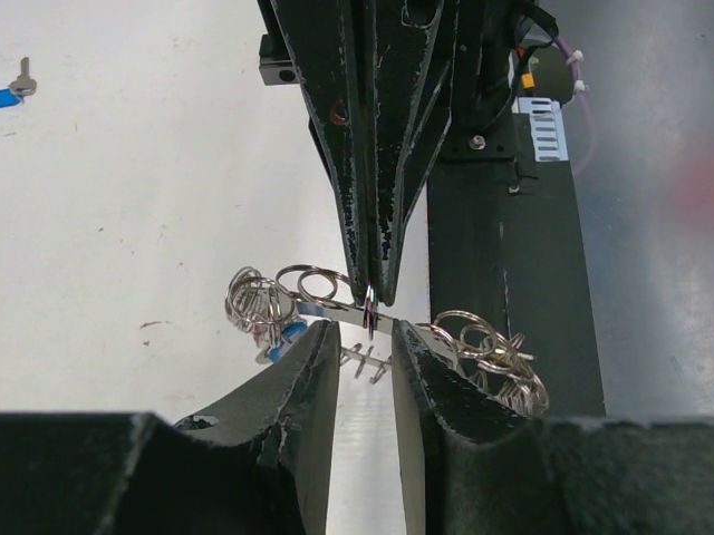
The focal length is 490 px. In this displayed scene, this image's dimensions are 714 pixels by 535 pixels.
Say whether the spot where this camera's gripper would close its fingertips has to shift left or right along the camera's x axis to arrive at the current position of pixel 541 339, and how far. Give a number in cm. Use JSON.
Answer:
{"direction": "right", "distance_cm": 14.3}

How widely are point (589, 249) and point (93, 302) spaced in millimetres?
422

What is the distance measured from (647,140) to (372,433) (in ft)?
1.17

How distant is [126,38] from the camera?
521 mm

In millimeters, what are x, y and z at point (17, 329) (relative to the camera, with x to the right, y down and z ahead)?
(-286, 52, 410)

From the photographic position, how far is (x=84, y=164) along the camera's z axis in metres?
0.47

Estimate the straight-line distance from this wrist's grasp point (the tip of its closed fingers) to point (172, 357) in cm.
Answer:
29.0

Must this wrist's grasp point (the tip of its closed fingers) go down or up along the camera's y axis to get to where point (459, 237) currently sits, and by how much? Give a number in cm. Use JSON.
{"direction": "up", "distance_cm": 4.5}

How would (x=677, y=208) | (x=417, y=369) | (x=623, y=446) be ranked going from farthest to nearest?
(x=677, y=208) → (x=417, y=369) → (x=623, y=446)

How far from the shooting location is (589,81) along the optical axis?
18.19 inches

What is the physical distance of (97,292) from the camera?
41.7 cm

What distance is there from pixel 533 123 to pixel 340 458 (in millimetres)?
340

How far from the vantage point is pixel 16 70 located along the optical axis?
0.52m

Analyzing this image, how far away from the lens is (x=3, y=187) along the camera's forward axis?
463 millimetres

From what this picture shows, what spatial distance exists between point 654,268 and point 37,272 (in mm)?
527

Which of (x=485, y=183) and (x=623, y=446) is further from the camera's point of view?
(x=485, y=183)

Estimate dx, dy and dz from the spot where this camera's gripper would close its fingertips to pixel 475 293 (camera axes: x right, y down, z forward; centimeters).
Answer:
(9.5, 0.2, 24.3)

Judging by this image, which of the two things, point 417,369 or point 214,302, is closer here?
point 417,369

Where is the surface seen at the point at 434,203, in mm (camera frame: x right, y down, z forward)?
(68, -56, 424)

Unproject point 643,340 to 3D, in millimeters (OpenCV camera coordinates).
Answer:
(224, 57, 371)

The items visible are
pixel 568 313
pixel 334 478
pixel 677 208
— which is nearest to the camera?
pixel 334 478

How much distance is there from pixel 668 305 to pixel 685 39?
287 mm

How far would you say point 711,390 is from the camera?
0.35 m

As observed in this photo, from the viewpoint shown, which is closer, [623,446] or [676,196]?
[623,446]

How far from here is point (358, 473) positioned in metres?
0.35

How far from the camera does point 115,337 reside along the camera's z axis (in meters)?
0.40

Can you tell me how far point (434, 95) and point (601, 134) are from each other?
35.5 centimetres
